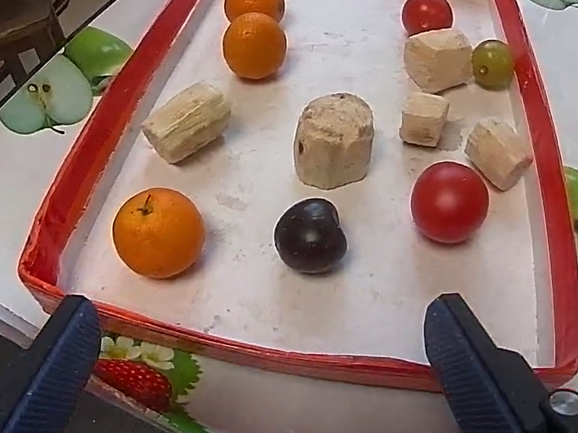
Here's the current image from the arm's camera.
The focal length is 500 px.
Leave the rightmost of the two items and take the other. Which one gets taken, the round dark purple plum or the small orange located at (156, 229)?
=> the small orange
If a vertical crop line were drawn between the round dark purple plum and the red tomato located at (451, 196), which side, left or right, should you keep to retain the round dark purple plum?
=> left
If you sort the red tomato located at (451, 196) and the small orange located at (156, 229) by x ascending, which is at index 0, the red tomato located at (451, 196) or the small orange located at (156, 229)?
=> the small orange
